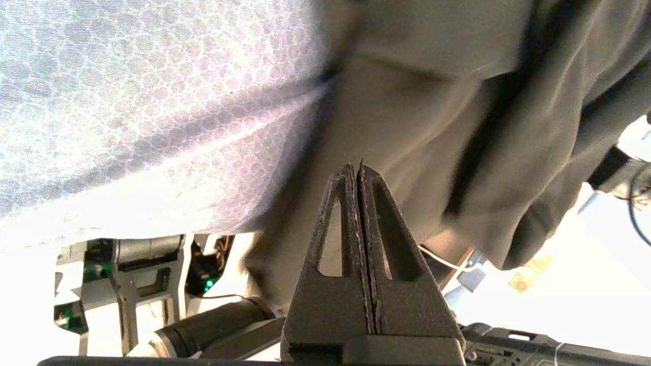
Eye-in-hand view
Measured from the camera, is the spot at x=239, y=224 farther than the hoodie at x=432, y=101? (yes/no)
Yes.
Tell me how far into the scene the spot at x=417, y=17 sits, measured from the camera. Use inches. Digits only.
6.7
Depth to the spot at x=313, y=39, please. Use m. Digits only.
0.170
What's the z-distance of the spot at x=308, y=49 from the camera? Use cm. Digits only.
17.2
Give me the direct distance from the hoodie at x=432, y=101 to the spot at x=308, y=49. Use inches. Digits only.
2.9
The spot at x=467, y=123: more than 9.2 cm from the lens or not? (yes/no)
Yes.
